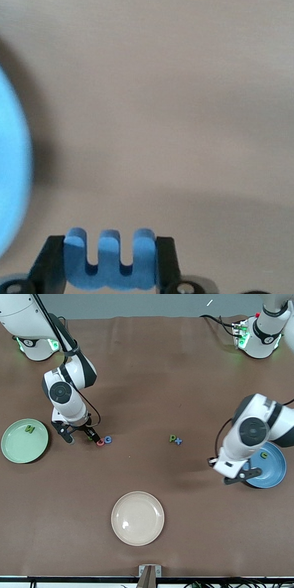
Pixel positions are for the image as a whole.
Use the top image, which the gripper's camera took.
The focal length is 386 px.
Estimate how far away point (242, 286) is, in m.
0.268
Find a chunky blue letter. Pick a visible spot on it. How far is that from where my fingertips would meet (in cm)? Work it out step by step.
Where the fingertips would meet: pixel (109, 272), depth: about 16.4 cm
Chunky blue letter: pixel (111, 259), depth: about 14.7 cm
Ahead = object depth - fingertip depth = 14.7 - 16.4 = -1.7 cm
Right of the fingertips: about 0.2 cm
Down from the fingertips: about -1.1 cm
Total distance = sqrt(ahead^2 + right^2 + down^2) = sqrt((-1.7)^2 + 0.2^2 + (-1.1)^2) = 2.0 cm
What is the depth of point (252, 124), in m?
0.245
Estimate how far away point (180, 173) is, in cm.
25.5
